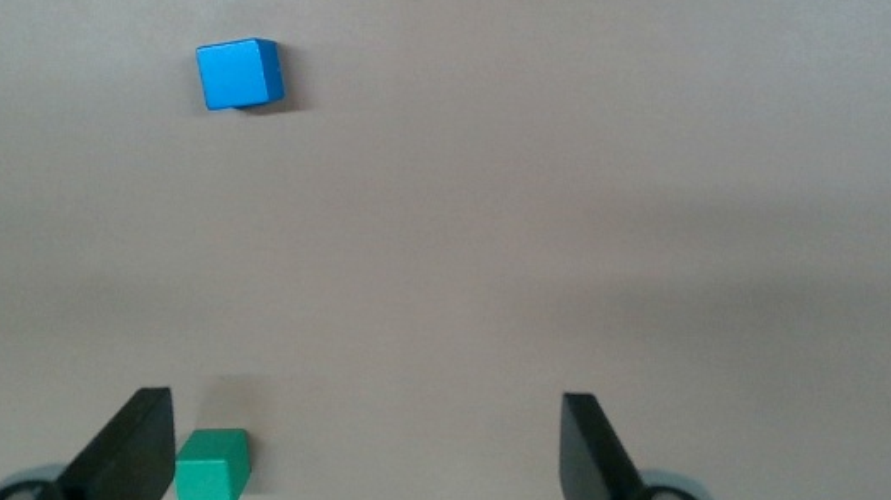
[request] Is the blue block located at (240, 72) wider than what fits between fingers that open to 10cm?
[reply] no
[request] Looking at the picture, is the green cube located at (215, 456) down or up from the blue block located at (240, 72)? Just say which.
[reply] down
